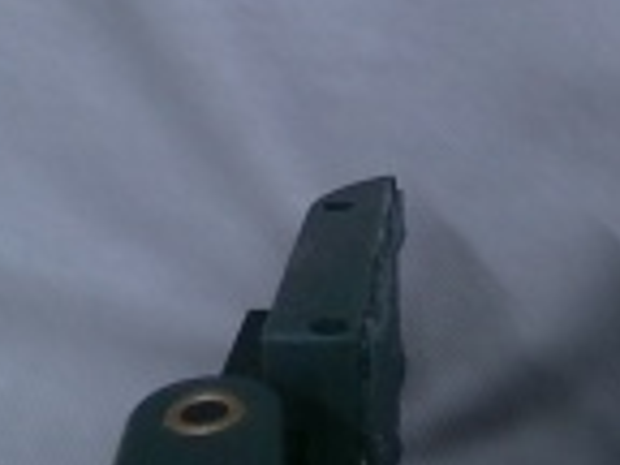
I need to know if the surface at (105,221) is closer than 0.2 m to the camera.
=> Yes.
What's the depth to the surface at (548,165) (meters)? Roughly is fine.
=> 0.10 m.
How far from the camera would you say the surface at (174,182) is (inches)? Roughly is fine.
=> Depth: 4 in.
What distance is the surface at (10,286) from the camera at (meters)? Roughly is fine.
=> I'd estimate 0.10 m.
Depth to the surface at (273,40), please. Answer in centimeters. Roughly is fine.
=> Close to 11 cm.
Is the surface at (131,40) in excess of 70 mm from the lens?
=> Yes.
